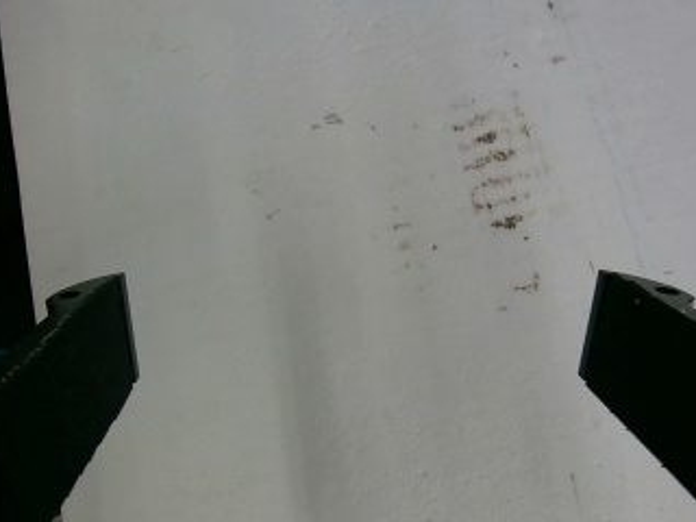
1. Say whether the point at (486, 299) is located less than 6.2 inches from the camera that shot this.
No.
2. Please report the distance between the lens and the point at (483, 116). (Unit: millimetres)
254 millimetres.
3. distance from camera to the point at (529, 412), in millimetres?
234 millimetres.
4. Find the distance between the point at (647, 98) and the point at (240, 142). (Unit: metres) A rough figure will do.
0.22 metres.
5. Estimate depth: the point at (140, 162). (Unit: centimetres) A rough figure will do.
23 centimetres.
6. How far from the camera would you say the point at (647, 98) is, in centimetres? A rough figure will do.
26 centimetres.
